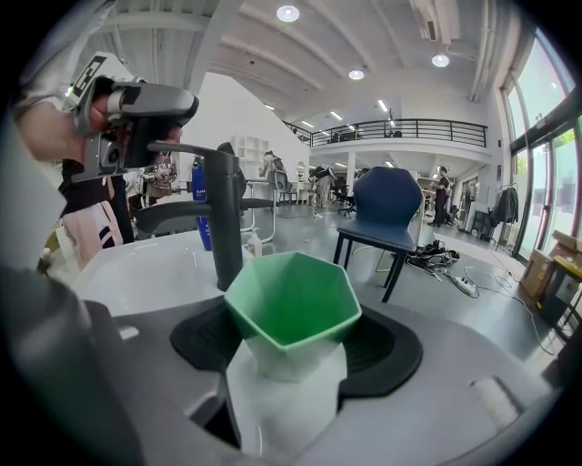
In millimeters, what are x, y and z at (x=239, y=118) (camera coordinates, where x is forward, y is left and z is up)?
(2867, 1405, 2899)

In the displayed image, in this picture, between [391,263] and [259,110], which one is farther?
[259,110]

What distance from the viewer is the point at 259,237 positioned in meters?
1.673

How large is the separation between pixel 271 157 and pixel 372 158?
5.594 meters

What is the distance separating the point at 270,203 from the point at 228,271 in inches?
52.45

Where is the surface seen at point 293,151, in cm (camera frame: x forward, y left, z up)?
(442.2, 0.2, 273.8)

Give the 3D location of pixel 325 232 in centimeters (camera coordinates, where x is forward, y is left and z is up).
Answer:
(200.8, -47.5, -4.5)

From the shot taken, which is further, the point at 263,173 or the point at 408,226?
the point at 263,173

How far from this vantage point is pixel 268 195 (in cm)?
370.7

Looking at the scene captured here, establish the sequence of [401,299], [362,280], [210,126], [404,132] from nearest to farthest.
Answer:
[401,299]
[362,280]
[210,126]
[404,132]

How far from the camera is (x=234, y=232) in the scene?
0.556 ft

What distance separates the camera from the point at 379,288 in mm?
865

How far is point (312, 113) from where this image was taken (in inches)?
243.53

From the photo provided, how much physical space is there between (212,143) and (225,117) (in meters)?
0.773

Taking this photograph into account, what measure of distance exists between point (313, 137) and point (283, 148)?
3918 millimetres

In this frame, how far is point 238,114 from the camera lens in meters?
2.805

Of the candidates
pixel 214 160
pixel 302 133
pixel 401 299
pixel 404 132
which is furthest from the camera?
pixel 302 133

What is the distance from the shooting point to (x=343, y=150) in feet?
18.013

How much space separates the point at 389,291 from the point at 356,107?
28.336 feet

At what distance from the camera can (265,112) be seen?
3.328 m

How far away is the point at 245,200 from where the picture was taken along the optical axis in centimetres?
125.4

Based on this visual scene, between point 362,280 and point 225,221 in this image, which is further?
point 362,280

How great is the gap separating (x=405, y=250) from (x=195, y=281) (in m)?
0.743
